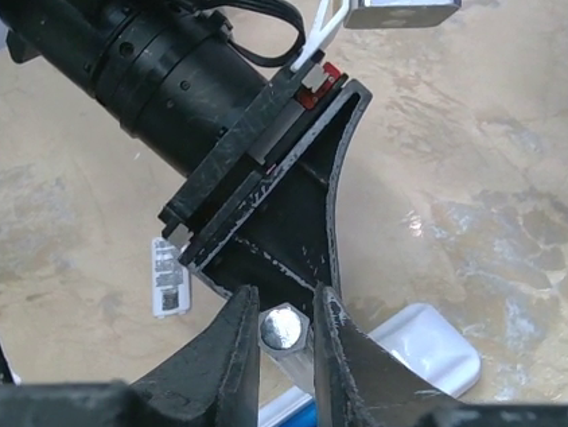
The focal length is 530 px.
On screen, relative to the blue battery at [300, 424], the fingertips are higher.
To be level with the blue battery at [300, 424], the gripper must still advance 6mm.
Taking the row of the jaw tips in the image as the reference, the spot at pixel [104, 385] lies below it.
